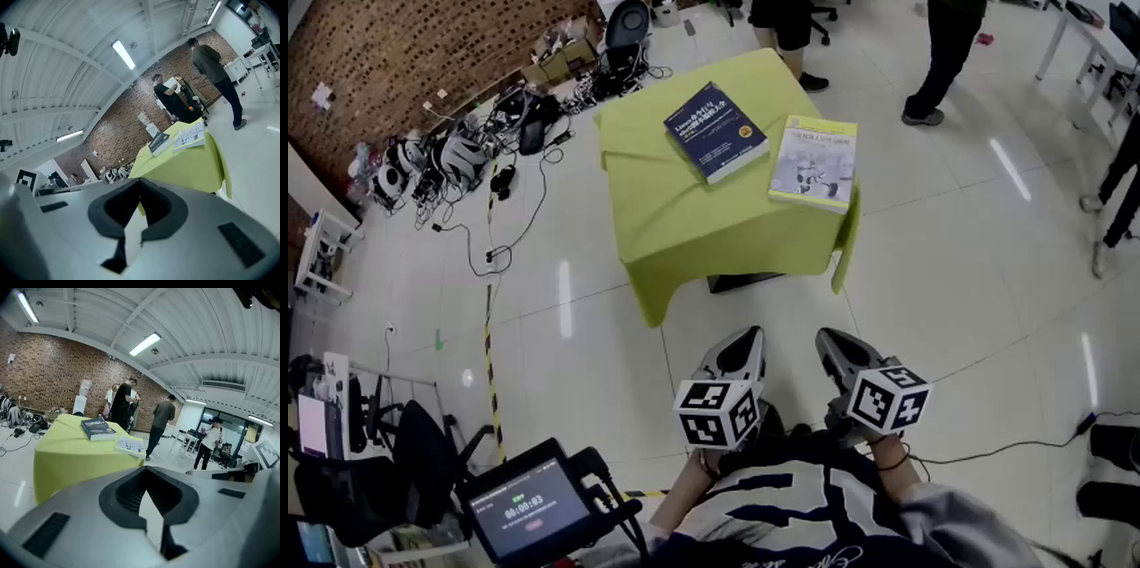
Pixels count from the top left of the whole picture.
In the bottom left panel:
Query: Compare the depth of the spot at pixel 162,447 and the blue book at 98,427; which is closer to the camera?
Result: blue book at 98,427
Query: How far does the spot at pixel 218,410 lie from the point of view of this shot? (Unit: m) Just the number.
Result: 3.72
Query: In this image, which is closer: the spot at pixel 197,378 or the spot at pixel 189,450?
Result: spot at pixel 197,378
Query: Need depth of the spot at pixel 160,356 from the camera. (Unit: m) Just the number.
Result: 2.20
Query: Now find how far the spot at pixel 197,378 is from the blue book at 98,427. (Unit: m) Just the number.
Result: 3.50
